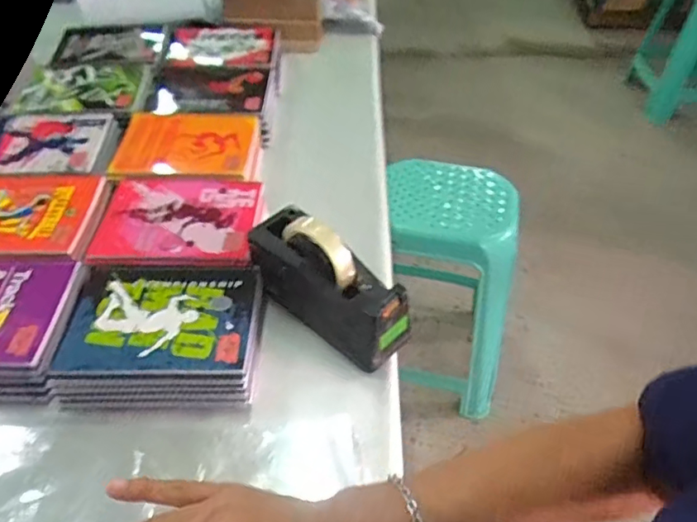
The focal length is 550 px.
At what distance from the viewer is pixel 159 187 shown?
732mm

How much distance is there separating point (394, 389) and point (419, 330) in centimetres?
99.9

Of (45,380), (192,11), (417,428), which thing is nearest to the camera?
(45,380)

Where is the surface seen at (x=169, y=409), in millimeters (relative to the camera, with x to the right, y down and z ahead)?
(-183, 152, 564)

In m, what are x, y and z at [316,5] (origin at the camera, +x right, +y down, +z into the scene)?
(-0.062, -0.494, 1.068)

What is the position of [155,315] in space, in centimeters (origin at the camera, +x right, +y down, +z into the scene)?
(-20.7, 5.9, 59.5)

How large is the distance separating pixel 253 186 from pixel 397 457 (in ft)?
1.282

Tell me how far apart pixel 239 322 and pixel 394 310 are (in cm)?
16.7

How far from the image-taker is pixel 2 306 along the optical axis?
59.6 cm

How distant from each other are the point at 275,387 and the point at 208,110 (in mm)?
475

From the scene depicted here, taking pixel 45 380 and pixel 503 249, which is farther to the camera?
pixel 503 249

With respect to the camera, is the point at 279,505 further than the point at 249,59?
No

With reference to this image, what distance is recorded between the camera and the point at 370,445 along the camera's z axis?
1.830ft

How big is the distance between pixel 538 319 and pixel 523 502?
1298mm

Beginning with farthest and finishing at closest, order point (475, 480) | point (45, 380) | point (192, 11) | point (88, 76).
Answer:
point (192, 11)
point (88, 76)
point (45, 380)
point (475, 480)

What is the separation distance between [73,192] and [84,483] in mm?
374

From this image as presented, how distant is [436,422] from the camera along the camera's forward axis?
1.364 m

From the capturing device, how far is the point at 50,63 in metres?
0.932

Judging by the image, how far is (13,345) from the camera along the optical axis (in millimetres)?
566

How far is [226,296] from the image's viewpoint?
0.612 meters

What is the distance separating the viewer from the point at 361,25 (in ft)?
3.587

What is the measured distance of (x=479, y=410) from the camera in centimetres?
137.3

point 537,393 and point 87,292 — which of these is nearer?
point 87,292
